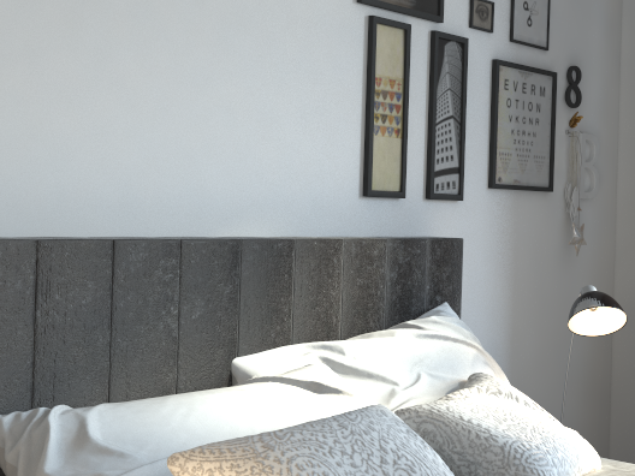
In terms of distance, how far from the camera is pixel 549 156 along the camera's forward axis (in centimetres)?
361

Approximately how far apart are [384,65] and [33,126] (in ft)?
3.59

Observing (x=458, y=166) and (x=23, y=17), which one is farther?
(x=458, y=166)

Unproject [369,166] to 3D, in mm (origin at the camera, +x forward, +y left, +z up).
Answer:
(2945, -145, 198)

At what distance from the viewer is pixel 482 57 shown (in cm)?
333

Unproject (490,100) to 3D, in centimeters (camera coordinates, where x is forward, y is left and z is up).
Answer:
(337, -55, 44)

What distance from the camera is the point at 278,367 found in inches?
96.9

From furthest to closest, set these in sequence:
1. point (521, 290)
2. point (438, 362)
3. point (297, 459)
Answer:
point (521, 290) → point (438, 362) → point (297, 459)

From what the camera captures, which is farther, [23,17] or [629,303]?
[629,303]

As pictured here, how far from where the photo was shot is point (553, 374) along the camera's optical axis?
3704 millimetres

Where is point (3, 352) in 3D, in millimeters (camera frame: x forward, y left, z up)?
(2036, 572, -209)

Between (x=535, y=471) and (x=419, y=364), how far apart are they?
1.90 feet

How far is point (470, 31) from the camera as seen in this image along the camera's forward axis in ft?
10.8

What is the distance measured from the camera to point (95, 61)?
2.33m

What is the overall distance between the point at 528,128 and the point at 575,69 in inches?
14.1

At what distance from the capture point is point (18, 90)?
2212mm

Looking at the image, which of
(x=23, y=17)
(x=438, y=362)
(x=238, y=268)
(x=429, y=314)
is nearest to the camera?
(x=23, y=17)

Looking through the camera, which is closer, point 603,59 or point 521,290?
point 521,290

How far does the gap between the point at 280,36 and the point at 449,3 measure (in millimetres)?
718

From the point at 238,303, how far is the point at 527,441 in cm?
72

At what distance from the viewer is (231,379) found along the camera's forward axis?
243 cm

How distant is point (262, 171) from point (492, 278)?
1051 mm

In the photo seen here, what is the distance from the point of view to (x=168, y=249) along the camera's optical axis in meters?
2.29
